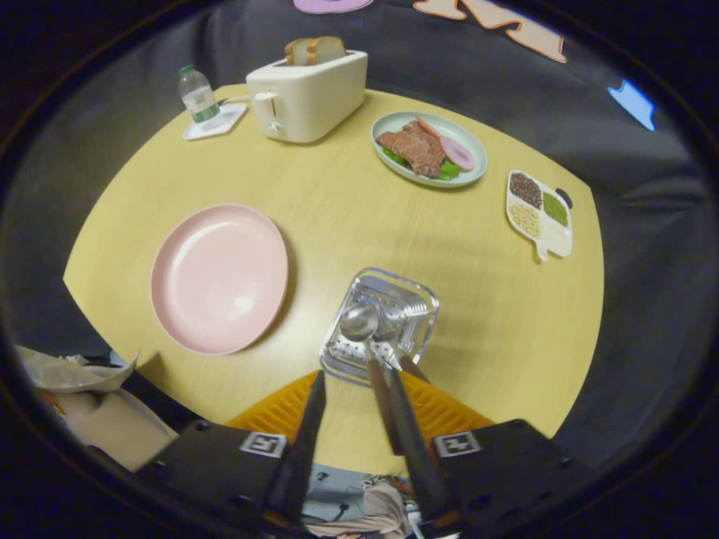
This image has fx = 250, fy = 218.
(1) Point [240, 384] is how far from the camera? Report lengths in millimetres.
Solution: Approximately 259 mm.
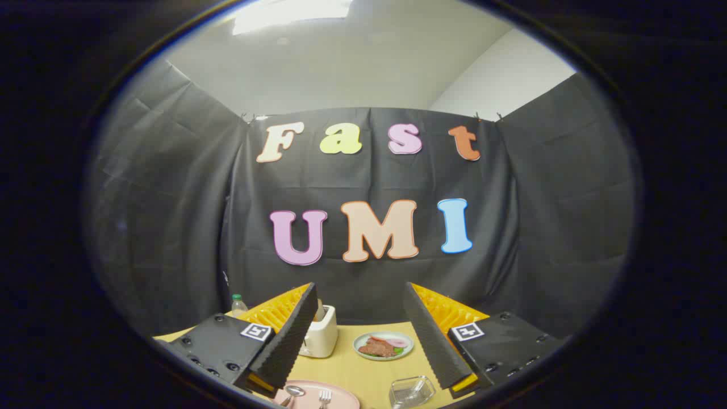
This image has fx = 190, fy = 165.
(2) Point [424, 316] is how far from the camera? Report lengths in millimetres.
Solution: Approximately 92 mm.
